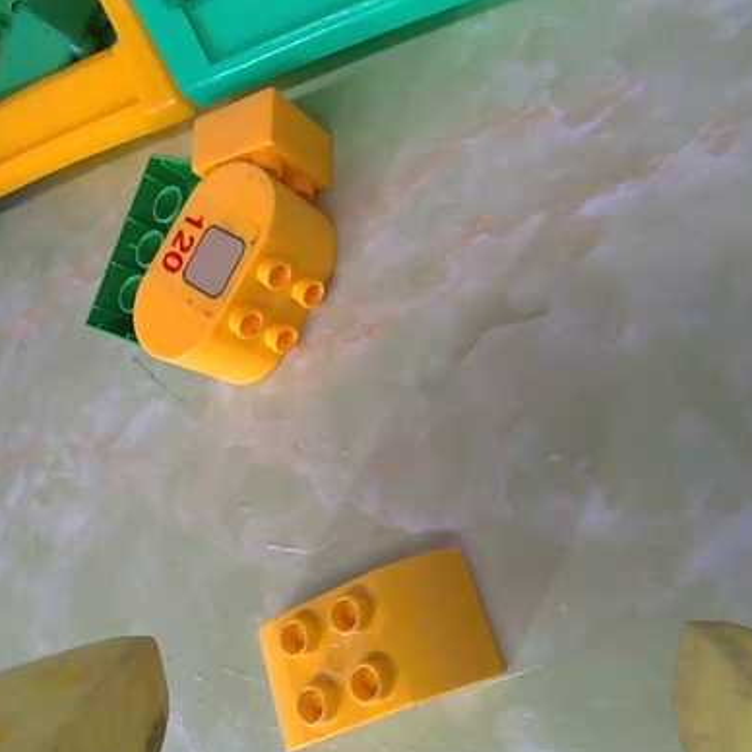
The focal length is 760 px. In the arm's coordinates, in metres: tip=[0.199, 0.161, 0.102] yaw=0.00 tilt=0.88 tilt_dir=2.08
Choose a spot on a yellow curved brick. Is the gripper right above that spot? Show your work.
Yellow curved brick: at (378, 648)
Spot straight below the gripper: (629, 636)
Error right in the picture: about -0.053 m
Error up in the picture: about -0.001 m
Picture right, in the arm's axes = (cos(yaw), sin(yaw)) = (cos(0.00), sin(0.00)) = (1.000, 0.000)
Picture up, in the arm's axes = (-sin(yaw), cos(yaw)) = (0.000, 1.000)
Move = error right * picture right + error up * picture up = -0.053 * (1.000, 0.000) + (-0.001) * (0.000, 1.000) = (-0.053, -0.001) m
New position = tip + move = (0.199, 0.161) + (-0.053, -0.001) = (0.146, 0.160) m
Length of the move = sqrt((-0.053)^2 + (-0.001)^2) = 0.053 m
Lined up (within 0.02 m)? 0.053 >= 0.02, so no
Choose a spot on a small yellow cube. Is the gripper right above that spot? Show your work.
Small yellow cube: at (262, 138)
Spot straight below the gripper: (629, 636)
Error right in the picture: about -0.083 m
Error up in the picture: about 0.139 m
Picture right, in the arm's axes = (cos(yaw), sin(yaw)) = (cos(0.00), sin(0.00)) = (1.000, 0.000)
Picture up, in the arm's axes = (-sin(yaw), cos(yaw)) = (0.000, 1.000)
Move = error right * picture right + error up * picture up = -0.083 * (1.000, 0.000) + 0.139 * (0.000, 1.000) = (-0.083, 0.139) m
New position = tip + move = (0.199, 0.161) + (-0.083, 0.139) = (0.116, 0.300) m
Length of the move = sqrt((-0.083)^2 + 0.139^2) = 0.162 m
Lined up (within 0.02 m)? 0.162 >= 0.02, so no
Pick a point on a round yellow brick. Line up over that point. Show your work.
Round yellow brick: at (235, 274)
Spot straight below the gripper: (629, 636)
Error right in the picture: about -0.090 m
Error up in the picture: about 0.098 m
Picture right, in the arm's axes = (cos(yaw), sin(yaw)) = (cos(0.00), sin(0.00)) = (1.000, 0.000)
Picture up, in the arm's axes = (-sin(yaw), cos(yaw)) = (0.000, 1.000)
Move = error right * picture right + error up * picture up = -0.090 * (1.000, 0.000) + 0.098 * (0.000, 1.000) = (-0.090, 0.098) m
New position = tip + move = (0.199, 0.161) + (-0.090, 0.098) = (0.109, 0.259) m
Length of the move = sqrt((-0.090)^2 + 0.098^2) = 0.133 m
Lined up before the move (within 0.02 m)? 0.133 >= 0.02, so no
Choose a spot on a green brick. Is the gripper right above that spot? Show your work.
Green brick: at (130, 245)
Spot straight below the gripper: (629, 636)
Error right in the picture: about -0.151 m
Error up in the picture: about 0.128 m
Picture right, in the arm's axes = (cos(yaw), sin(yaw)) = (cos(0.00), sin(0.00)) = (1.000, 0.000)
Picture up, in the arm's axes = (-sin(yaw), cos(yaw)) = (0.000, 1.000)
Move = error right * picture right + error up * picture up = -0.151 * (1.000, 0.000) + 0.128 * (0.000, 1.000) = (-0.151, 0.128) m
New position = tip + move = (0.199, 0.161) + (-0.151, 0.128) = (0.048, 0.289) m
Length of the move = sqrt((-0.151)^2 + 0.128^2) = 0.198 m
Lined up (within 0.02 m)? 0.198 >= 0.02, so no
